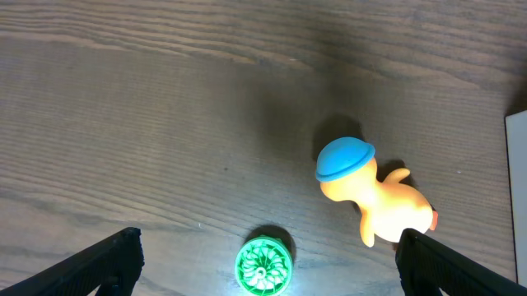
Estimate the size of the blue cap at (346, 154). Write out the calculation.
Real size ~ 4.7 cm
Opposite edges: (316, 170), (368, 144)
Size in the image = sqrt((368 - 316)**2 + (170 - 144)**2) = 58 px
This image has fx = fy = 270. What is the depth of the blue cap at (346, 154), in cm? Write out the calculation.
Distance = focal length * real size / size in the image = 270 * 4.7 / 58 = 21.9 cm
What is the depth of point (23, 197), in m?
0.300
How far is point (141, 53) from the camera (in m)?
0.307
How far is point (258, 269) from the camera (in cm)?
23.1
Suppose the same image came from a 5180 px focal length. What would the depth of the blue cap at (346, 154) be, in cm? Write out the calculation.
Distance = focal length * real size / size in the image = 5180 * 4.7 / 58 = 419.8 cm
